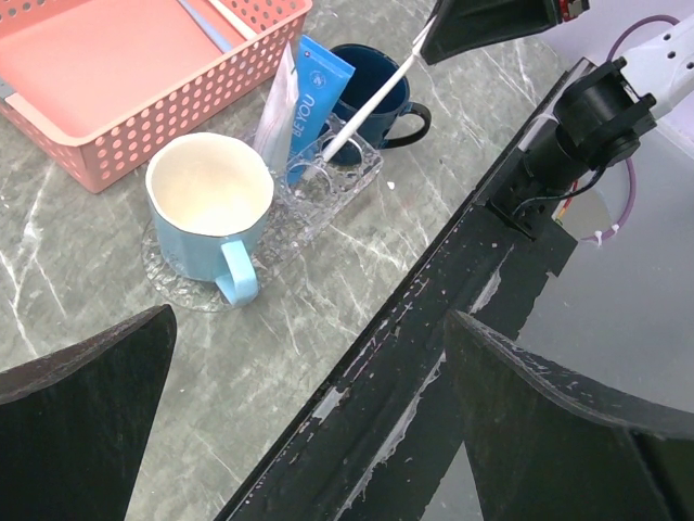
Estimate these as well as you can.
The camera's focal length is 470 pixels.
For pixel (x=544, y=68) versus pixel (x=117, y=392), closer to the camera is pixel (x=117, y=392).
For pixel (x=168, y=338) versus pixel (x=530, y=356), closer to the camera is pixel (x=530, y=356).
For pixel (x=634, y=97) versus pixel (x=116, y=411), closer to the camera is pixel (x=116, y=411).
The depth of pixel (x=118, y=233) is 393 millimetres.
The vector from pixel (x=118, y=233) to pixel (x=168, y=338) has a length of 292 millimetres.
